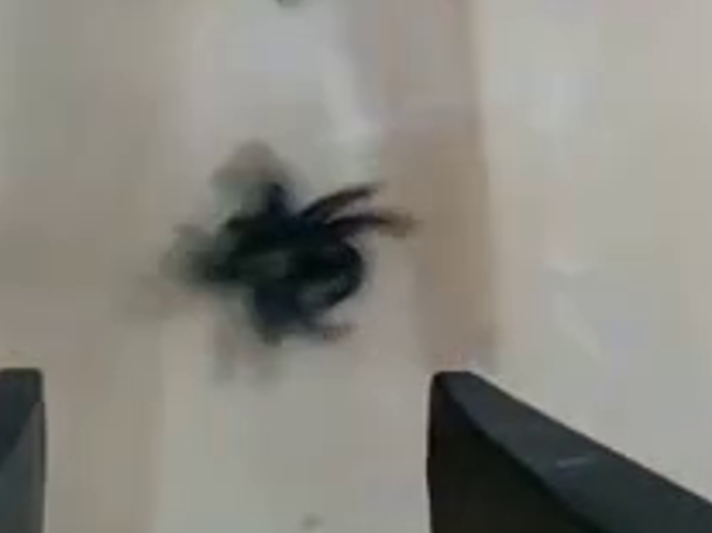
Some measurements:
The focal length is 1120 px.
[request] Let me check the distance from the point at 583,235 to the small black plastic spider at pixel 287,252. (in centimeters)
[reply] 4.1 centimetres
[request] Order the point at 139,29 and the small black plastic spider at pixel 287,252 by distance to the camera: which is closest?
[reply] the small black plastic spider at pixel 287,252
[request] Determine whether the point at 132,531 or the point at 565,15 is closer to the camera.
[reply] the point at 132,531
